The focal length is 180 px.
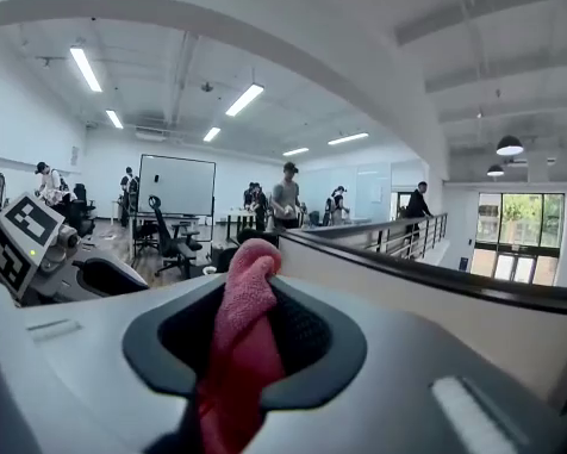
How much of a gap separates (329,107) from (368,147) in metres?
1.803

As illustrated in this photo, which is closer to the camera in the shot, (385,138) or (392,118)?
(392,118)

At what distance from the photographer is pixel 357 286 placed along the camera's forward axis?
26.56 inches

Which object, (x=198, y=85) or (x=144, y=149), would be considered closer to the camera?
(x=198, y=85)

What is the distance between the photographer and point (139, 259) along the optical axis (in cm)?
243.5

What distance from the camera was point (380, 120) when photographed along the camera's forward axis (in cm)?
176.2

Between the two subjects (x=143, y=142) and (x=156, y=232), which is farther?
(x=143, y=142)

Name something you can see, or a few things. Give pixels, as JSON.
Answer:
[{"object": "cloth", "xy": [240, 344]}]

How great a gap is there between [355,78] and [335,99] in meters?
2.931

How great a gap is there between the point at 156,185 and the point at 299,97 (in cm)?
349.8

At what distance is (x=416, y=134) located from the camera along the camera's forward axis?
7.664 ft

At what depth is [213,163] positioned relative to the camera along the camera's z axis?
2.620 meters

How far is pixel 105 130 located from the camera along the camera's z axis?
3.171 meters

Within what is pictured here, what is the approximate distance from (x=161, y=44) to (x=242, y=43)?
227.3 centimetres

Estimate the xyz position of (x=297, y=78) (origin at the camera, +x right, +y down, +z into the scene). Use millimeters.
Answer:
(375, -2839, 2766)

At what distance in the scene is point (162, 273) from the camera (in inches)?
86.67

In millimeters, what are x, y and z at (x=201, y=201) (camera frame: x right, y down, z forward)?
(-1290, -370, 2637)

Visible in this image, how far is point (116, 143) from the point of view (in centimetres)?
346.1
